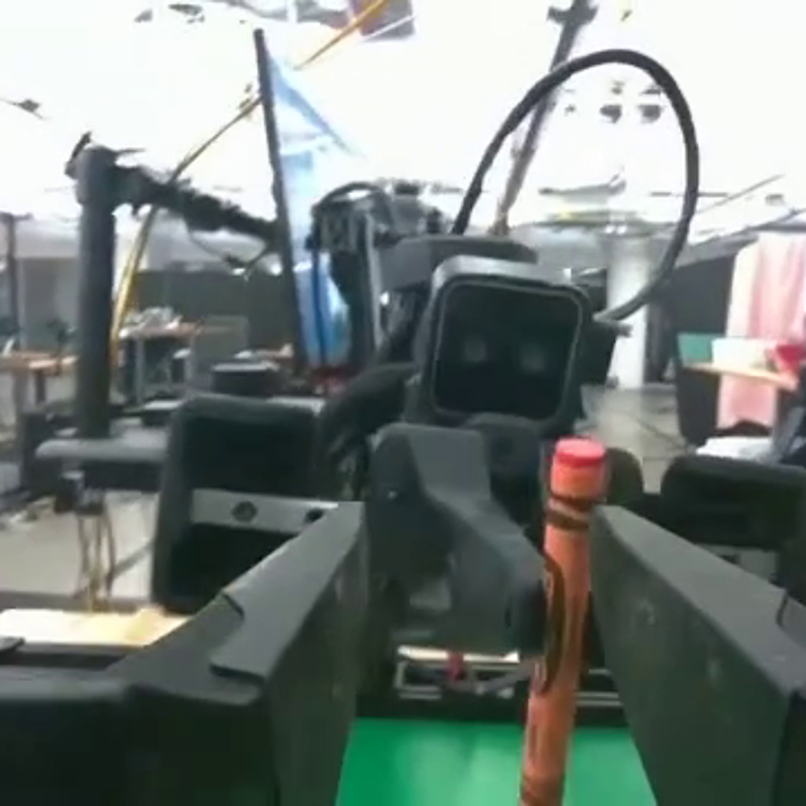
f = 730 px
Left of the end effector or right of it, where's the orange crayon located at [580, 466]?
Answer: right
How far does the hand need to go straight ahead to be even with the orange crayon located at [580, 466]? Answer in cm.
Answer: 1.4 centimetres
